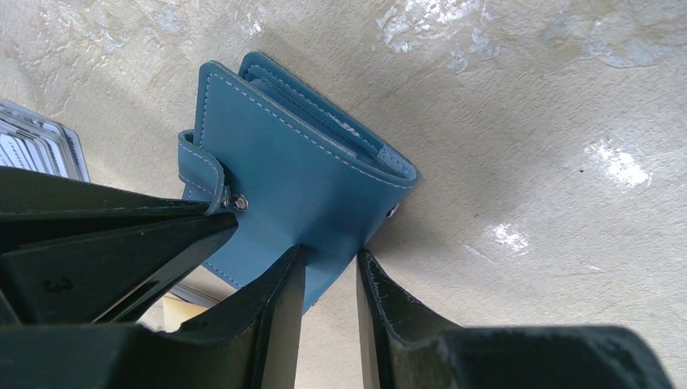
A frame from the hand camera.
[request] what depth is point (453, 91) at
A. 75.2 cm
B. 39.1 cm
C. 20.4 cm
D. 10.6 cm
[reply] D
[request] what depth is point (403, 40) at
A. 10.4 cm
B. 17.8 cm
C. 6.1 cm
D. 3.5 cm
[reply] A
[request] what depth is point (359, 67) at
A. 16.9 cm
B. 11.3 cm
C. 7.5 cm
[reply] B
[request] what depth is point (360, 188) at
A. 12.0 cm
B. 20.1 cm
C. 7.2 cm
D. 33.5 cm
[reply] A
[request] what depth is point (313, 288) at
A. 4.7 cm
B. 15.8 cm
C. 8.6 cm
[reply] B
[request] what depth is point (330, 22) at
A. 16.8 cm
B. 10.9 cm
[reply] B
